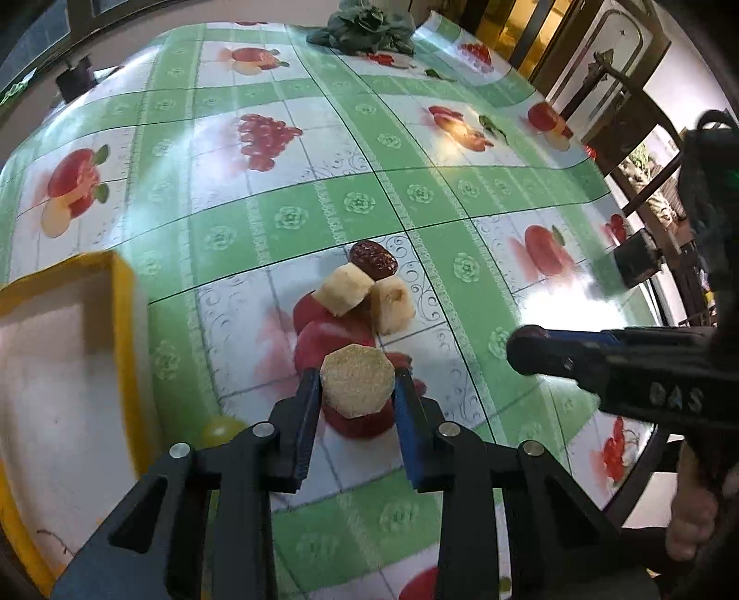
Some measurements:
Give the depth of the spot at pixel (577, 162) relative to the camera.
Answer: Close to 0.28m.
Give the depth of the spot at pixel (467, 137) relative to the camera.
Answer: Close to 0.26m.
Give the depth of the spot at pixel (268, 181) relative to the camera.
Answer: Close to 0.19m.
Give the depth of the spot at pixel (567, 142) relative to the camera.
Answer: Close to 0.28m.
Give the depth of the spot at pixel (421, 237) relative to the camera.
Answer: Close to 0.19m.
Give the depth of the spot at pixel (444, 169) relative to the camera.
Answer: Close to 0.23m.
